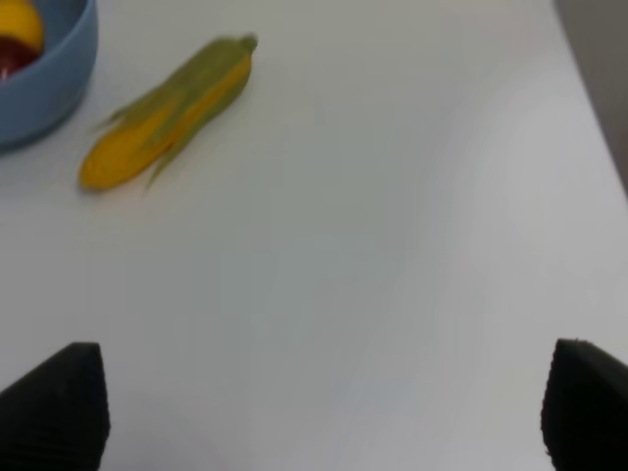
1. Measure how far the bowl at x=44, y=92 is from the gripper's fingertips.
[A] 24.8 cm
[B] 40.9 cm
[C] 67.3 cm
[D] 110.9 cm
B
